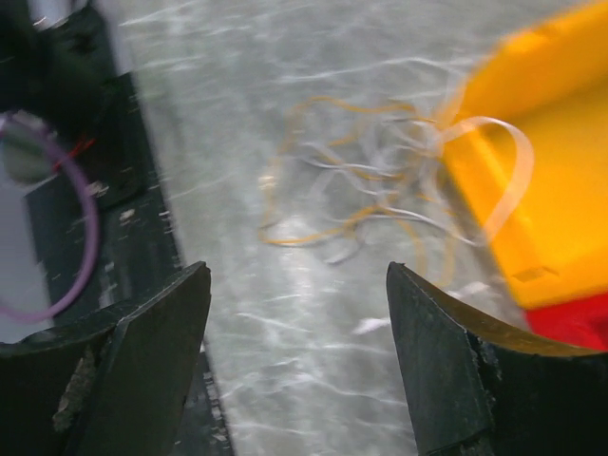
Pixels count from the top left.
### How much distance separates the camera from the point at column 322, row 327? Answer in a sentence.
The distance between the lens and the point at column 322, row 327 is 24.8 cm.

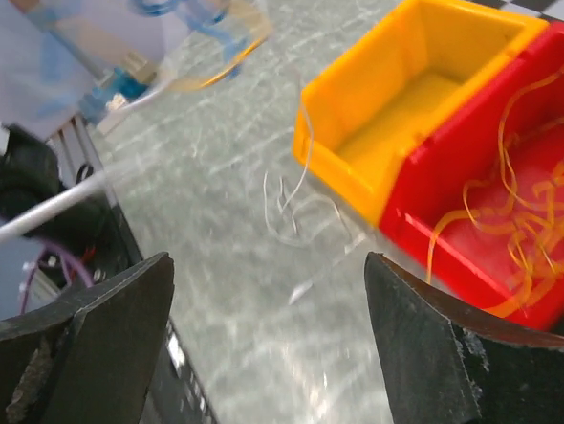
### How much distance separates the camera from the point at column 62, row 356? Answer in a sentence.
The distance between the lens and the point at column 62, row 356 is 7.5 cm.

